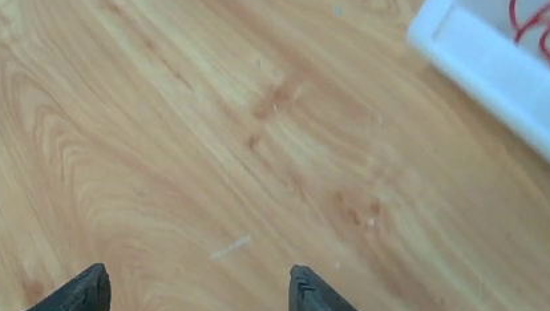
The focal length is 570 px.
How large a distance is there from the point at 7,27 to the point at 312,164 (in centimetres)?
26.8

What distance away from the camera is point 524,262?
258mm

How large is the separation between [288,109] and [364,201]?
75 millimetres

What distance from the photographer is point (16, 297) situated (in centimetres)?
27.9

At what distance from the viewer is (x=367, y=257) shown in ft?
0.881

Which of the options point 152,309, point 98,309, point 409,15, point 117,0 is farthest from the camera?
point 117,0

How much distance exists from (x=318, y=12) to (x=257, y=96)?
77 mm

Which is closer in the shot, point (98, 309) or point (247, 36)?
point (98, 309)

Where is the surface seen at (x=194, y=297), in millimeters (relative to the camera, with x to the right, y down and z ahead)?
(-39, 68, 267)

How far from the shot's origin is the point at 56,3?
0.426 meters

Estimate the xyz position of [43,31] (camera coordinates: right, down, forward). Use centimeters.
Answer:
(-16.9, -9.0, 40.9)

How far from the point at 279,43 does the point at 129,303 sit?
186 millimetres

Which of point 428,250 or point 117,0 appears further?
point 117,0

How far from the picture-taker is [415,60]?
0.339 m

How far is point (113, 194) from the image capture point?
31.1cm

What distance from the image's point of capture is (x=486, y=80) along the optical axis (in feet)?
0.915

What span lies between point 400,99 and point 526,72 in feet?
0.233

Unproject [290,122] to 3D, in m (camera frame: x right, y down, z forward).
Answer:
(0.008, -0.018, 0.325)

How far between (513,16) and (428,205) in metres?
0.115

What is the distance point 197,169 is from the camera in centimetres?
31.3

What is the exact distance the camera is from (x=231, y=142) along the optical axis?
32.1 centimetres

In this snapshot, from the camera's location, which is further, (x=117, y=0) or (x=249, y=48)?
(x=117, y=0)

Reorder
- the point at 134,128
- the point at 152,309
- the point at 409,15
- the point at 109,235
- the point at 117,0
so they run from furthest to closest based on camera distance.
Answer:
the point at 117,0 > the point at 409,15 > the point at 134,128 > the point at 109,235 > the point at 152,309
